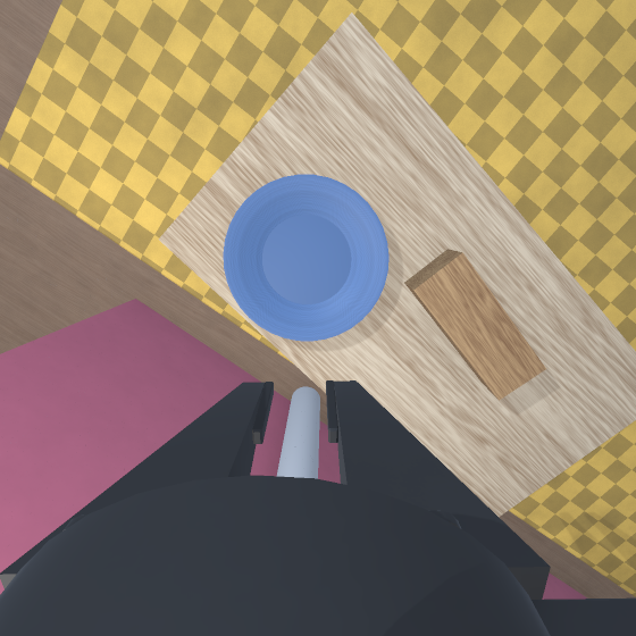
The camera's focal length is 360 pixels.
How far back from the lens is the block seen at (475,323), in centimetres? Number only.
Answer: 35
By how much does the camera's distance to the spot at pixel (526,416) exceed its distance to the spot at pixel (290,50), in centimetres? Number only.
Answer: 9
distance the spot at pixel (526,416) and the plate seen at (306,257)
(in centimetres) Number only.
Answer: 31
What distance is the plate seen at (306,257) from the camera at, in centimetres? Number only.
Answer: 37
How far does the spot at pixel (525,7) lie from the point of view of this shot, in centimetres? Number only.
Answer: 32
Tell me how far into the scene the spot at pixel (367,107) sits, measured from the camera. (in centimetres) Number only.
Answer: 34
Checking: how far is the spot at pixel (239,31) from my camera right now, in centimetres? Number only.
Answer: 33
